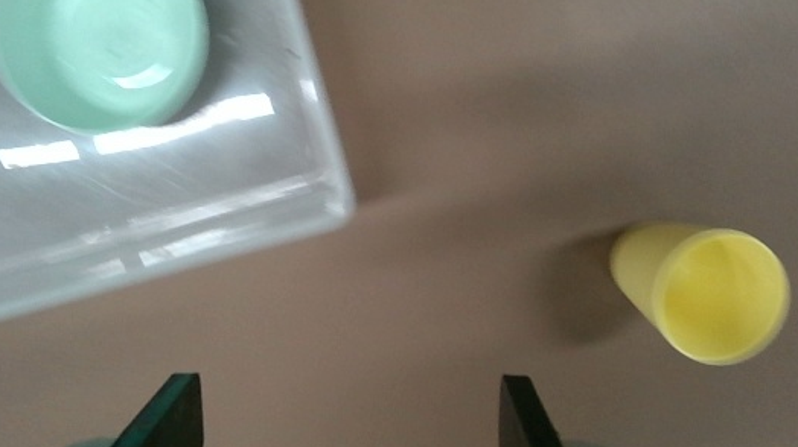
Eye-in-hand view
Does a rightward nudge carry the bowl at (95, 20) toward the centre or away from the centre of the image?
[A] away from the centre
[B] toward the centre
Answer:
B
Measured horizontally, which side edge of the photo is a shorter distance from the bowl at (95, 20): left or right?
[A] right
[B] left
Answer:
B
